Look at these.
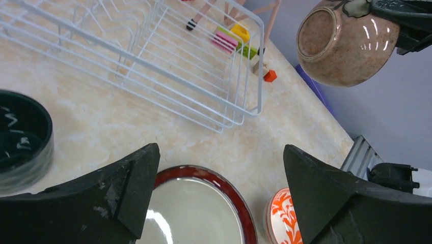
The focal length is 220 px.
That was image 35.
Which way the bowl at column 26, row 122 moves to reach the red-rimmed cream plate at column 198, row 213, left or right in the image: right.
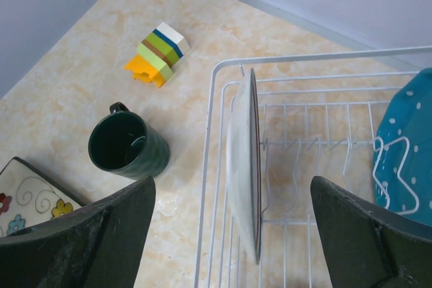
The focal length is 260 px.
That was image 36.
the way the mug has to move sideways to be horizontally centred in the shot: right.
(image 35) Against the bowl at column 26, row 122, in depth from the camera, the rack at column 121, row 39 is farther.
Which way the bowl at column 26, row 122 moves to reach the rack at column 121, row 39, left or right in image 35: right.
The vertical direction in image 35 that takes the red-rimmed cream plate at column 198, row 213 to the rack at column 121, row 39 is up.
